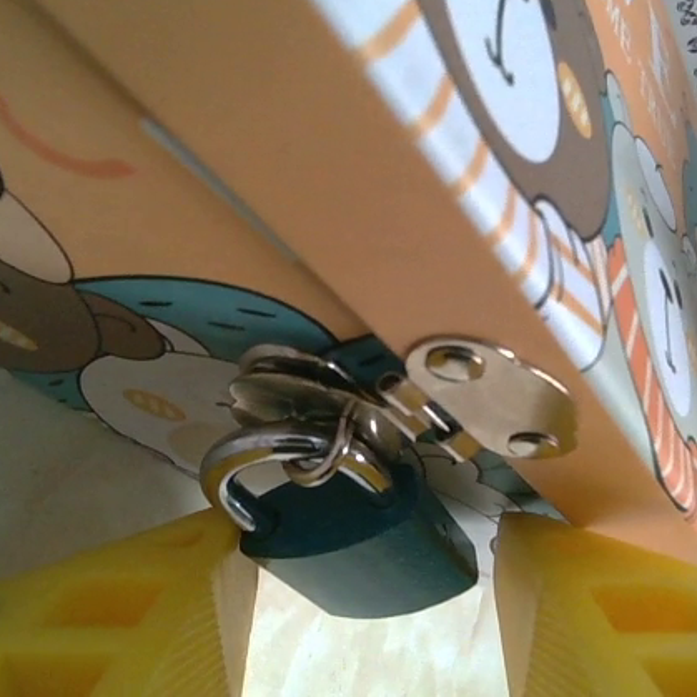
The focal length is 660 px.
### With y measured upward from the image's bottom edge, which of the shiny silver clasp seen at (489,406) or the padlock seen at (348,528) comes first when sorting by y descending?
the shiny silver clasp

### Scanning the image from left to right, is the padlock seen at (348,528) passed before the shiny silver clasp seen at (489,406)?
yes

### To push the shiny silver clasp seen at (489,406) off the farther of the photo's left and right edges, which side of it do I poke, right or left?
right

### If a loop walks image rows from top to bottom, which of the padlock seen at (348,528) or the shiny silver clasp seen at (489,406) does it hit first?
the shiny silver clasp

